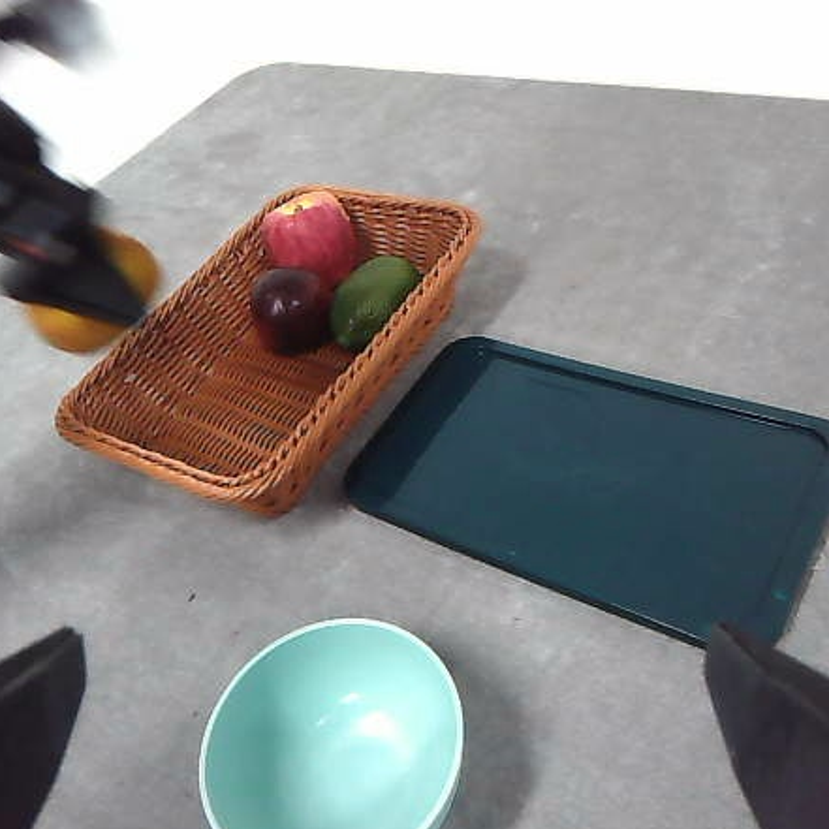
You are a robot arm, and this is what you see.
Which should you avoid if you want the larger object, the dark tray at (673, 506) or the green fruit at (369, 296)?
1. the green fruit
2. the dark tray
1.
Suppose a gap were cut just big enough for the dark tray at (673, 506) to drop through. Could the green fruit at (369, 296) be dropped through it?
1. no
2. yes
2.
